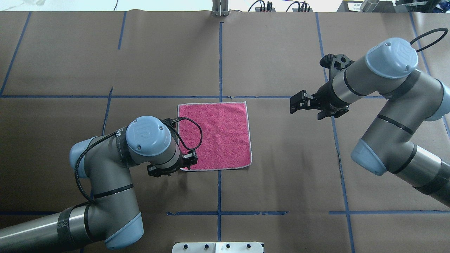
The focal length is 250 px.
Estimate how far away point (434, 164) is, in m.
0.47
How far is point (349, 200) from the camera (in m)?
0.77
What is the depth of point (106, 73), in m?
0.93
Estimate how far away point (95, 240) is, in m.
0.47
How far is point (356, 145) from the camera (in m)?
0.53
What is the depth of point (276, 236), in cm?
73.5
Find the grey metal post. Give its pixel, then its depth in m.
(220, 8), 0.992 m
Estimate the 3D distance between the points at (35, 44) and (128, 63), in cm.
39.3
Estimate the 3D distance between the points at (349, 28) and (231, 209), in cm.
86.7
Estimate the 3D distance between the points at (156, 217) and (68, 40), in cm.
78.0
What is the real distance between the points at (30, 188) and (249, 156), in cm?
70.1
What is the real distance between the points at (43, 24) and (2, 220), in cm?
75.4
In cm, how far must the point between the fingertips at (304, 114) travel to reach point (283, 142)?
14.4
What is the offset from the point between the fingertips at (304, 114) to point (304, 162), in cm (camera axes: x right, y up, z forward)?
2.6, -15.7, 8.1
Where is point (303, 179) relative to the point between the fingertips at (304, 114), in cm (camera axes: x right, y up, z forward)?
1.4, -20.7, 5.9
